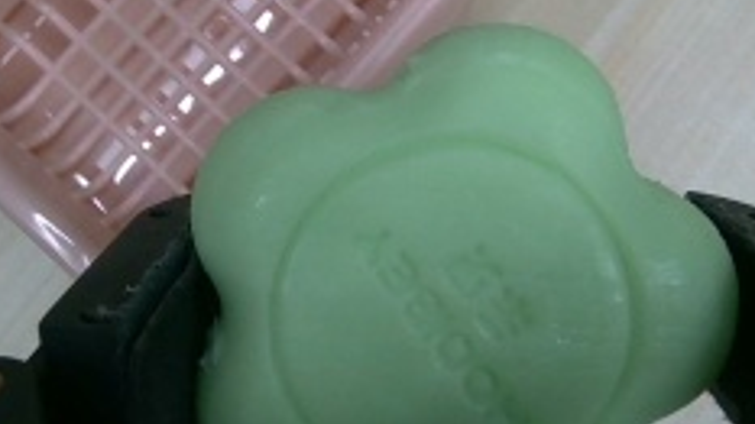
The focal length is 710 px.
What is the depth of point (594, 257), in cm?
7.2
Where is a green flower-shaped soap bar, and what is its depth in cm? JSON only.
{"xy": [477, 289], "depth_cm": 7.2}
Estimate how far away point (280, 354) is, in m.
0.07
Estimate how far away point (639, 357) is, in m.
0.07
